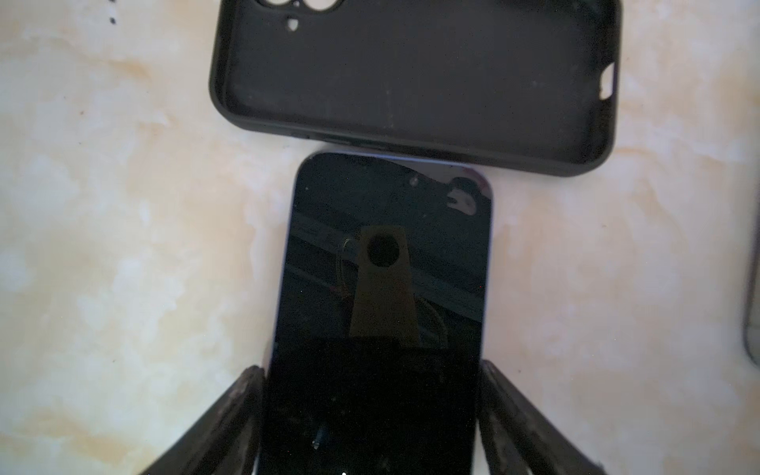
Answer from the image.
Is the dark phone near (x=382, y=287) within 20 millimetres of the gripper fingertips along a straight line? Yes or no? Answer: no
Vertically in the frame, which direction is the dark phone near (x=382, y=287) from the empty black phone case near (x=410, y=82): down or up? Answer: down
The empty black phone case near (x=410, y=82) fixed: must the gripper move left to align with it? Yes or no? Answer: no
